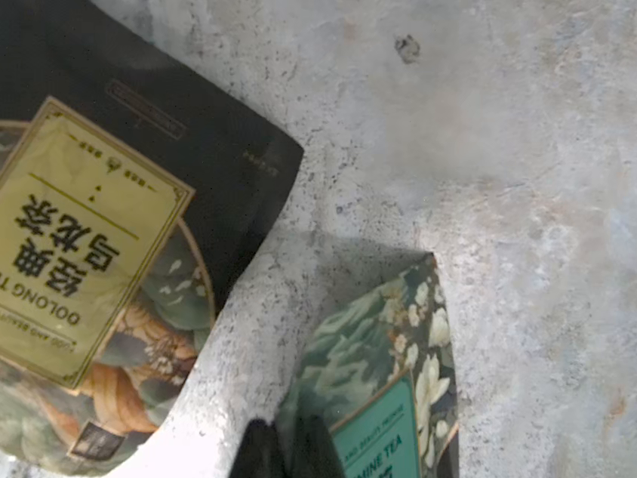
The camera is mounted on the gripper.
The point at (468, 262) vs the point at (264, 261): how much deeper into the scene is the first? A rough figure will do. Spell it out. Answer: Two centimetres
Where along the depth axis is the point at (616, 393), counting from the camera? A rough figure will do. Spell it out. Answer: Eighteen centimetres
How far does the camera sit from the point at (549, 140)? A rough figure will do. Spell it out. Answer: Fifteen centimetres
The point at (3, 7) — depth? A rough figure will do. Spell it out. Answer: Ten centimetres
Tell me how far it is between the point at (468, 262) and the point at (356, 353). A rough figure will do. Spell it out. Answer: Five centimetres
